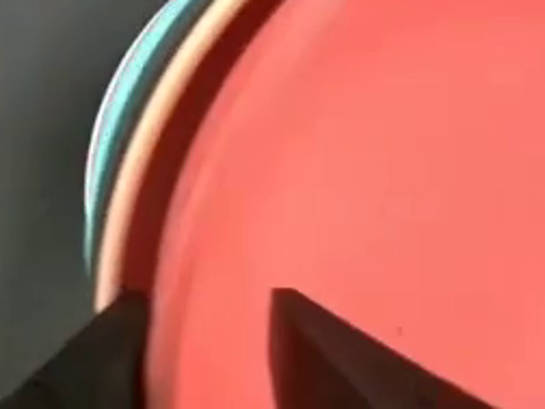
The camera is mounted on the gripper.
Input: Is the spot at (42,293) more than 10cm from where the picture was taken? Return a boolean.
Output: True
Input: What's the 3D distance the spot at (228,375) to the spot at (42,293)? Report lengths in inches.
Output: 6.4in
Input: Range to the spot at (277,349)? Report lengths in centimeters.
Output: 10.0cm
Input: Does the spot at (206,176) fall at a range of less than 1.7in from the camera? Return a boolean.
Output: False
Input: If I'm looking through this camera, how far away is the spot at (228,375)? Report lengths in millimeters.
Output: 119mm
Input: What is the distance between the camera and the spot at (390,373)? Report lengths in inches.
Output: 3.1in
